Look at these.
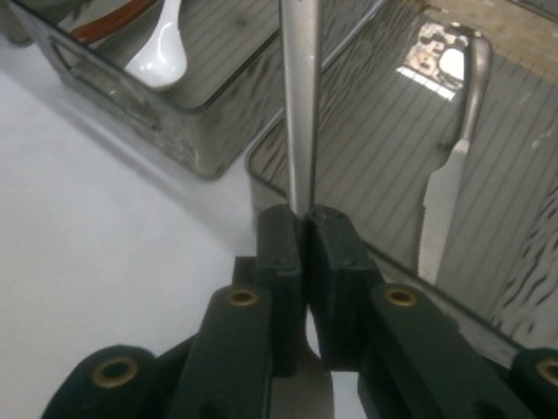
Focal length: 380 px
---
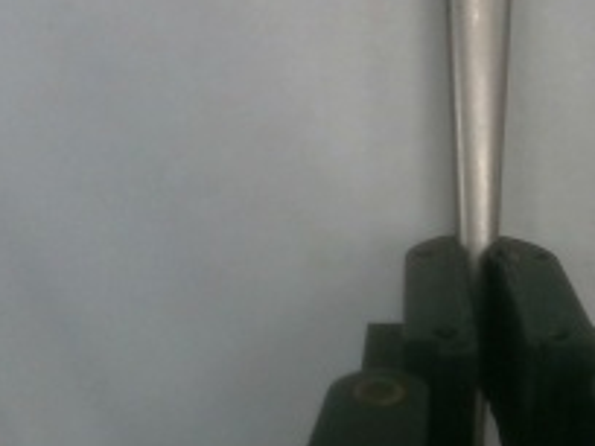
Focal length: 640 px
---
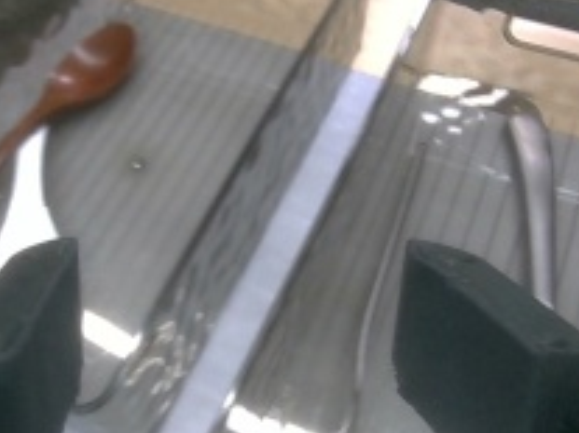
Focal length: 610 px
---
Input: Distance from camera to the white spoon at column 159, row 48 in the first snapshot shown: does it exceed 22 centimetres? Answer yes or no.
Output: Yes.
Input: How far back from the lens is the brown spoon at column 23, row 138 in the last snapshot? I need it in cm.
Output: 30
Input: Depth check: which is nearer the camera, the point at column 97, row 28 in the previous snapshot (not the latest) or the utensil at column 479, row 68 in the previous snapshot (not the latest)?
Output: utensil at column 479, row 68 in the previous snapshot (not the latest)
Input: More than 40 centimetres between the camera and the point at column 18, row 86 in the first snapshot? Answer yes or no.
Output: No.
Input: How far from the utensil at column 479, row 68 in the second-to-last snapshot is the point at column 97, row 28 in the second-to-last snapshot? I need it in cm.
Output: 7
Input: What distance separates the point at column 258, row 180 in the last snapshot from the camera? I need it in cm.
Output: 25
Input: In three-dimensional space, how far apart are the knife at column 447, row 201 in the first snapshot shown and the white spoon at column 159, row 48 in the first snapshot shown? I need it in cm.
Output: 23
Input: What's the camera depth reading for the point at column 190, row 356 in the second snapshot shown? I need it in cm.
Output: 12
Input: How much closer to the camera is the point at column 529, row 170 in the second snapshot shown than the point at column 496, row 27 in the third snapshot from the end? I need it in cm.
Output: 20
